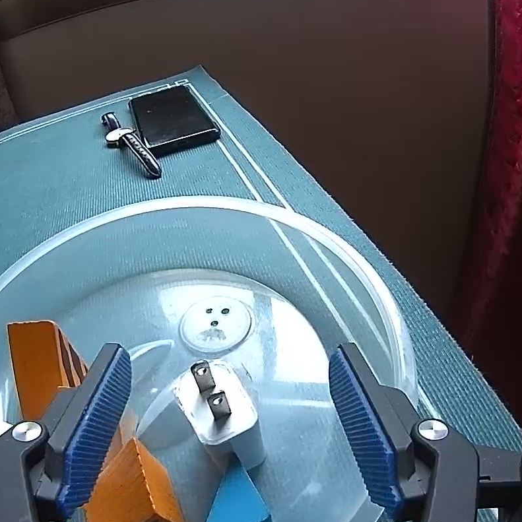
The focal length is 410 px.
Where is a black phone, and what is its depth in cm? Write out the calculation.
Pixel: (173, 121)
Edge pixels: (137, 129), (204, 111)
Span in the image = sqrt((204 - 137)**2 + (129 - 111)**2) = 69 px
Actual span ~ 7.3 cm
Distance = focal length * actual span / span in the image = 410 * 7.3 / 69 = 43.4 cm
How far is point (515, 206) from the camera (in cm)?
38.1
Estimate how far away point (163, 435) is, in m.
0.166
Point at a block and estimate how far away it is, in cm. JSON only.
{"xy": [239, 514], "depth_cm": 11.1}
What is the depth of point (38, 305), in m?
0.225
